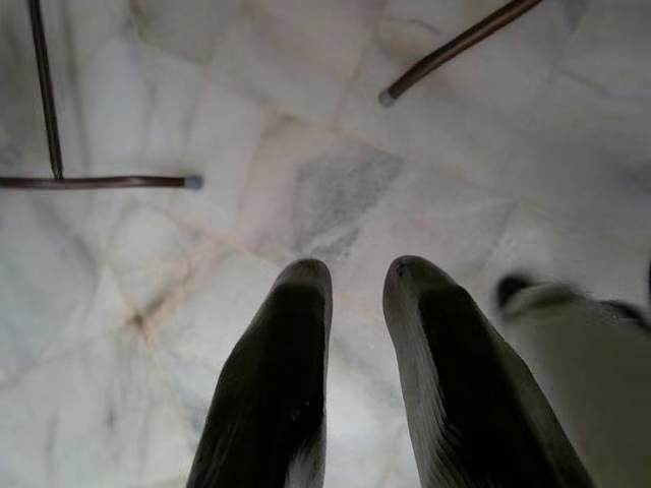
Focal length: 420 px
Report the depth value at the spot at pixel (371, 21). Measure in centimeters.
69.4
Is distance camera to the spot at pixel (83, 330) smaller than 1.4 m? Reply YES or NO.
YES
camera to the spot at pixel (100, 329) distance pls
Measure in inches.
34.0
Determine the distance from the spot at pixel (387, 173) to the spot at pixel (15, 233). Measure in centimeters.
84.0
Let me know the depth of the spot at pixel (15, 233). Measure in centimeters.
93.0
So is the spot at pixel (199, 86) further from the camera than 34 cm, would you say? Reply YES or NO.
YES
